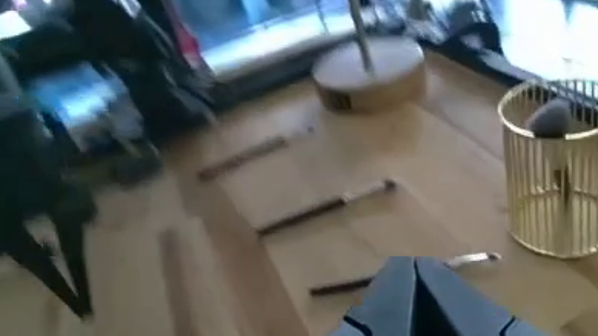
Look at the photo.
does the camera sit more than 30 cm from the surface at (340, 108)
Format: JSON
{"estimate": true}
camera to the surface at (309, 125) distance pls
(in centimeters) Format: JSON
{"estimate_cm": 59.6}
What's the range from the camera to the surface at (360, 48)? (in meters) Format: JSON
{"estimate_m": 0.609}
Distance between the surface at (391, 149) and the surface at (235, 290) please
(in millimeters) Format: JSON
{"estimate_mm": 210}
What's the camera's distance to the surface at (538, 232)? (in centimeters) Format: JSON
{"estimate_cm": 32.9}
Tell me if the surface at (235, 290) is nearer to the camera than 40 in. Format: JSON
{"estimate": true}
